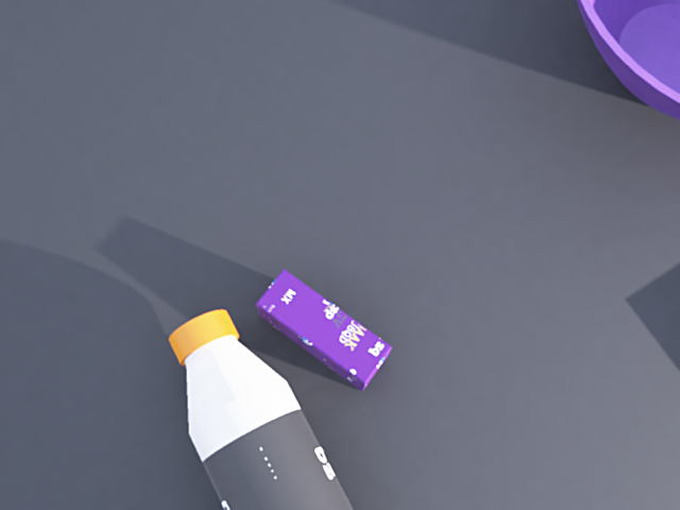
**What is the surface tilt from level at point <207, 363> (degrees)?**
25 degrees.

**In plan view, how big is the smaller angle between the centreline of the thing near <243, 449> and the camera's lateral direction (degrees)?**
61 degrees.

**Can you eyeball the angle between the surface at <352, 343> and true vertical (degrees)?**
90 degrees.

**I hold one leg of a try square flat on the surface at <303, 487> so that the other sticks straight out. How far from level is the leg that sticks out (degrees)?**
65 degrees.

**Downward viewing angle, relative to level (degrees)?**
72 degrees.

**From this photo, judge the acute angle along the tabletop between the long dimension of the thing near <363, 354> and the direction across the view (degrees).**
36 degrees.

